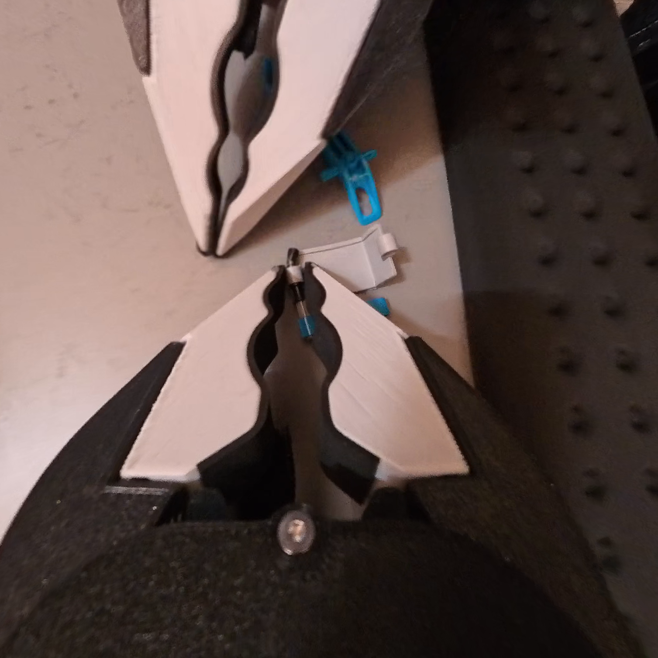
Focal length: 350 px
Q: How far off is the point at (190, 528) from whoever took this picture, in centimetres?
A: 5.3
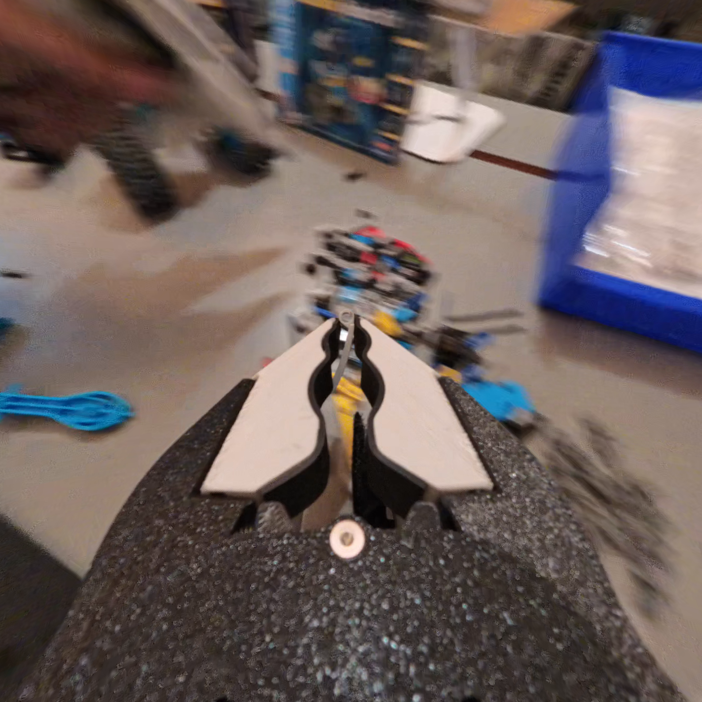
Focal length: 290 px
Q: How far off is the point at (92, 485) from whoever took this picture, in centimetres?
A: 17.7
